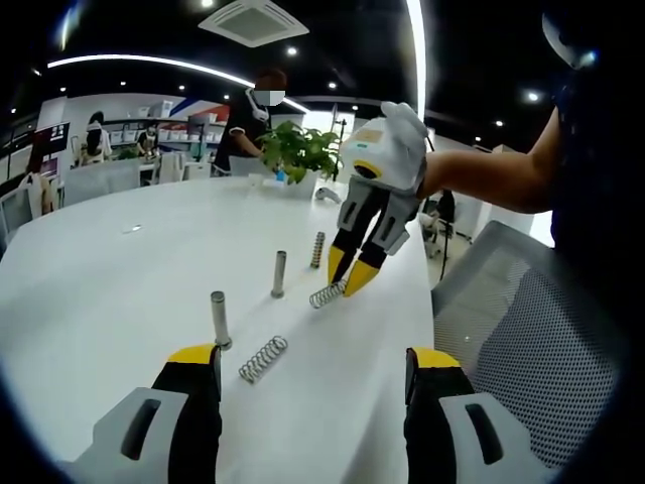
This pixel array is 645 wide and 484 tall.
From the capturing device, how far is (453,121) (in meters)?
3.231

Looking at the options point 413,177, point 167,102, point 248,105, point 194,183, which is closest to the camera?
point 413,177

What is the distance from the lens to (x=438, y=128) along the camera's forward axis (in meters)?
3.797

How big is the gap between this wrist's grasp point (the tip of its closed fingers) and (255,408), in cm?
7.7

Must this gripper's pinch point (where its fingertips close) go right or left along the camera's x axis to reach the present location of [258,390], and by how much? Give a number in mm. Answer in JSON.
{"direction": "left", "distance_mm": 50}

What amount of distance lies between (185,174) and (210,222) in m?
2.614

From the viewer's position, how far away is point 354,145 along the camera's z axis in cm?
16.5

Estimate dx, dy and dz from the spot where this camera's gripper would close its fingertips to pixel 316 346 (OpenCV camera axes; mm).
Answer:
(-5, 35, 77)

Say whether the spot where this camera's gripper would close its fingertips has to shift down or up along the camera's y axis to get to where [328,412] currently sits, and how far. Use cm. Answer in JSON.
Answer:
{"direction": "down", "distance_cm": 6.5}

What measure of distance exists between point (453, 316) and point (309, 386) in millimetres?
231

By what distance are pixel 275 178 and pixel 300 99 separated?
14.530 feet

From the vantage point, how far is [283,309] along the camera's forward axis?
236 millimetres

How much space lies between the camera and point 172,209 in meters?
0.498

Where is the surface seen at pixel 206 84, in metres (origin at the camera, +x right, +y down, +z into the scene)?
(-2.548, -3.754, 3.219)

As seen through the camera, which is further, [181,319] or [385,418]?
[181,319]

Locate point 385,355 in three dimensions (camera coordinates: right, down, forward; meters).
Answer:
(0.068, 0.108, 0.191)

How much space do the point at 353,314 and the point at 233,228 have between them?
323 mm

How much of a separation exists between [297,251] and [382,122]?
10.81 inches

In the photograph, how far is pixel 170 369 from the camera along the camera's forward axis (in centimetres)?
6.7

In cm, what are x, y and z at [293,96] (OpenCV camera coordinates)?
(-60.9, -377.7, 423.5)

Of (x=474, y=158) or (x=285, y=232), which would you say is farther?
(x=285, y=232)

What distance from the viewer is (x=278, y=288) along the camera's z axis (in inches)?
9.78

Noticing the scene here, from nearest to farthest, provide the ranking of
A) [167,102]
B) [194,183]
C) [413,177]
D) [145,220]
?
[413,177], [145,220], [194,183], [167,102]

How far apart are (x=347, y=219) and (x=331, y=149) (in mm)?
684

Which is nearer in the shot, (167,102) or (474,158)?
(474,158)

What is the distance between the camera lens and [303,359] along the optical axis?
17.5cm

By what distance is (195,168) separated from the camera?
8.081 ft
